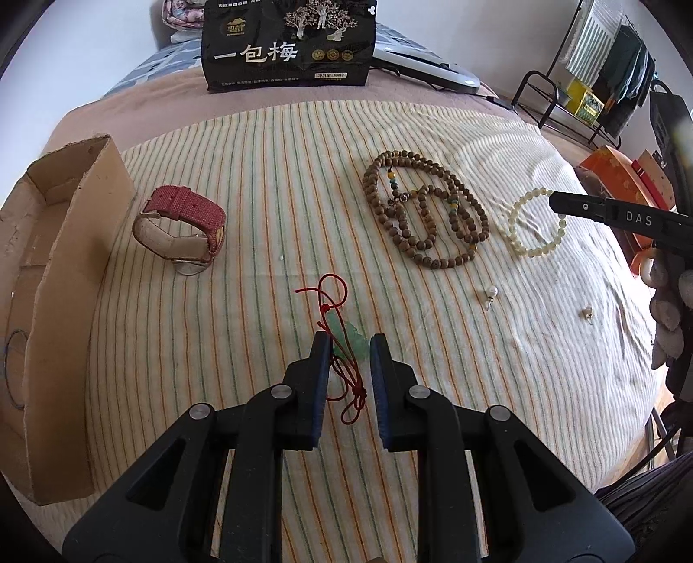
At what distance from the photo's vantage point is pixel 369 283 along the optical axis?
164mm

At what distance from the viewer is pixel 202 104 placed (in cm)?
25.6

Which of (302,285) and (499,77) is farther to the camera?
(499,77)

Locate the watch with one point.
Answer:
[182,228]

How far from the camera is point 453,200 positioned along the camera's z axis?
201 millimetres

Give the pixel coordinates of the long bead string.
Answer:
(425, 208)

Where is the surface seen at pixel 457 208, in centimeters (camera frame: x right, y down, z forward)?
(9.2, -5.4, 20.7)

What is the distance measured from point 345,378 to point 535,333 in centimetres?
15.0

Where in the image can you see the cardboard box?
(65, 303)

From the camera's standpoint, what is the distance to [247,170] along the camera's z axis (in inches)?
7.78

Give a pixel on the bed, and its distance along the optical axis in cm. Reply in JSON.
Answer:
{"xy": [260, 182], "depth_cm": 19.2}

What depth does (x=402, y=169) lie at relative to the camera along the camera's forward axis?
225 mm

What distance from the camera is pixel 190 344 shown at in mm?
130

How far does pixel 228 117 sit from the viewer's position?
234mm

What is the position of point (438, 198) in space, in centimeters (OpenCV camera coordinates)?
(7.7, -6.3, 21.1)

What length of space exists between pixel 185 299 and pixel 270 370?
0.225ft

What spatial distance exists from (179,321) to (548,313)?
0.27 meters

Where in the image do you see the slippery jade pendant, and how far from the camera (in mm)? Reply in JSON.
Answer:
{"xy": [354, 340], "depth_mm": 132}

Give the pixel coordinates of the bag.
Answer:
(288, 43)

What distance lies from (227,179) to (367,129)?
0.491 feet

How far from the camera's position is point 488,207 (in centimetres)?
21.8
